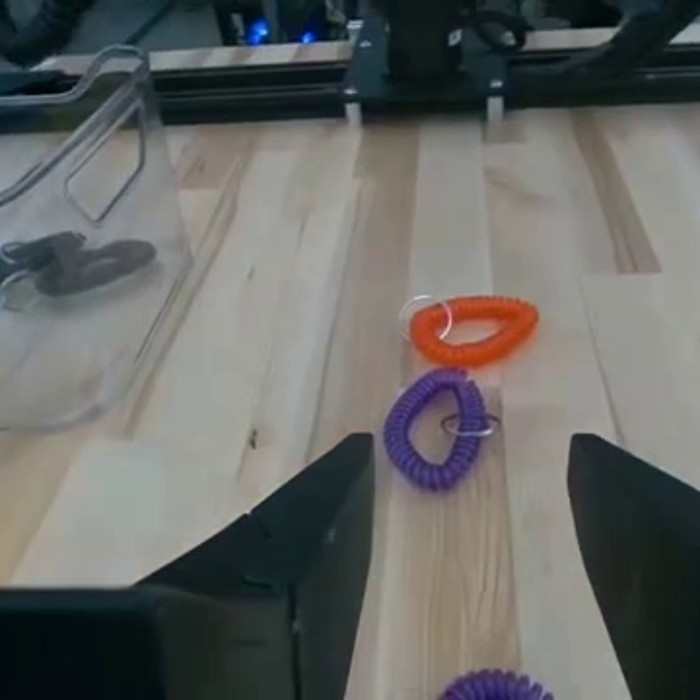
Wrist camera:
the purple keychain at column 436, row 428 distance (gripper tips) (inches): 6.0
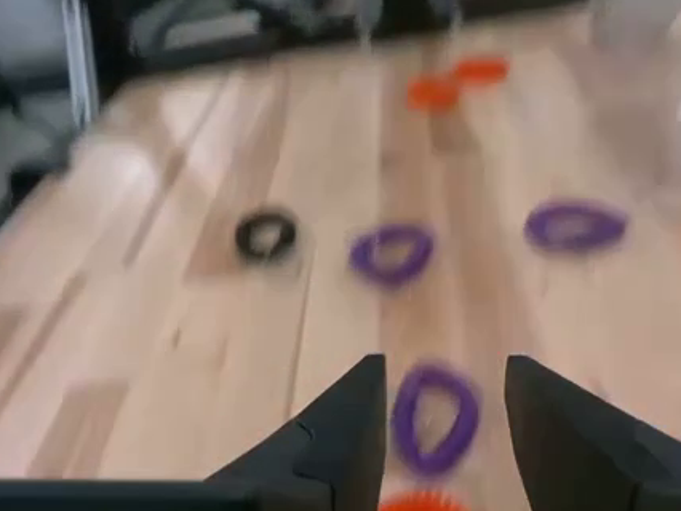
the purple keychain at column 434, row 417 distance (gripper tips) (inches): 5.3
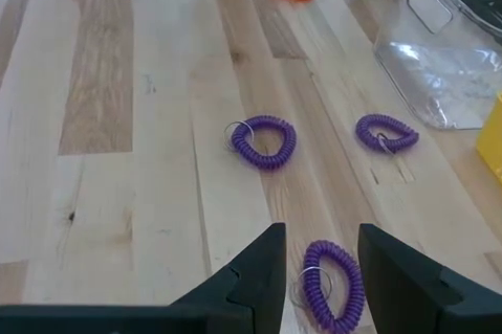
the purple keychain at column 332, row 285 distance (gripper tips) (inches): 4.4
